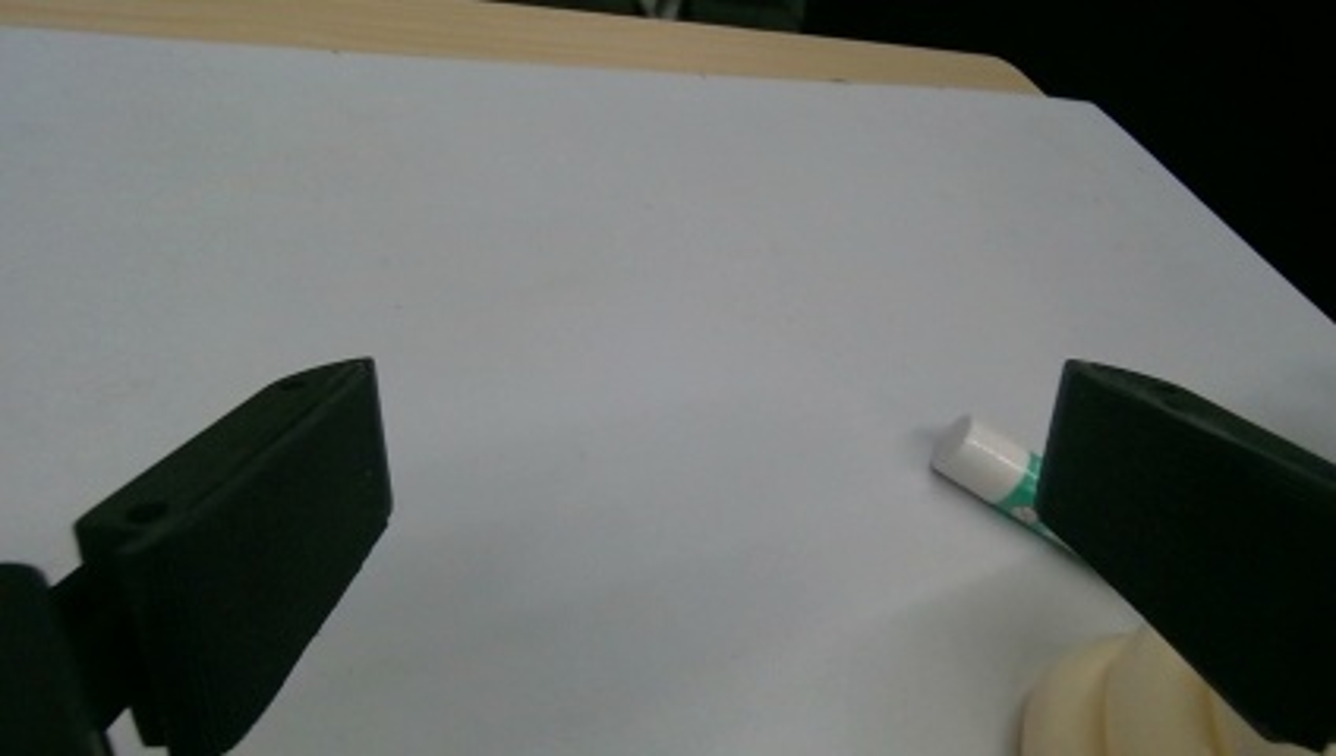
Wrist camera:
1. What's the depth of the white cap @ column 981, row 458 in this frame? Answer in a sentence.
Looking through the camera, the white cap @ column 981, row 458 is about 25.7 cm away.
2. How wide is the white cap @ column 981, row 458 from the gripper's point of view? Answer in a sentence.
A gripper closing on the white cap @ column 981, row 458 needs an opening of about 2.3 cm.
